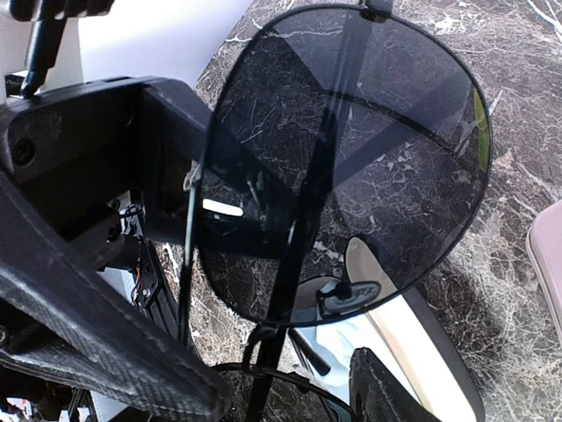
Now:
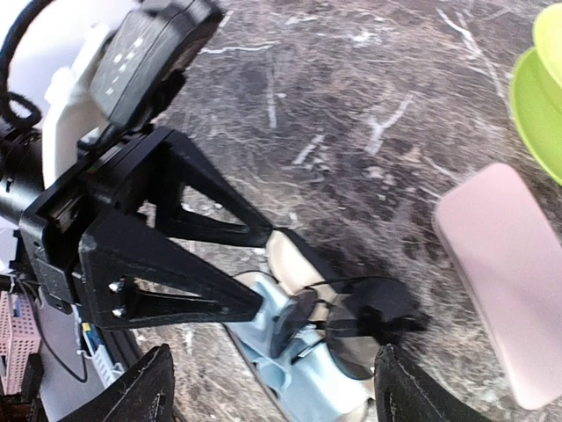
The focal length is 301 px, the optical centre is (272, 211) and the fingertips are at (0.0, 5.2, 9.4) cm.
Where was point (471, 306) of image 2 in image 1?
[554, 335]
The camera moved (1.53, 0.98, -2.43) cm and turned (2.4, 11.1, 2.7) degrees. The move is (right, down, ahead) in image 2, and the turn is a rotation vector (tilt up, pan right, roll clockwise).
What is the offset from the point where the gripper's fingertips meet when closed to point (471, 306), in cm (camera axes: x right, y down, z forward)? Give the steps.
Same point in image 1: (554, 335)
Lens distortion: too large to triangulate
Depth ≈ 17.7 cm
Right of the camera ≈ 14.4 cm
Down from the camera ≈ 6.8 cm
From the fingertips = (right, down, depth) - fingertips = (14.4, 6.8, 17.7) - (0.0, 5.2, 9.4) = (14.4, 1.6, 8.3) cm
Between the fingers? no
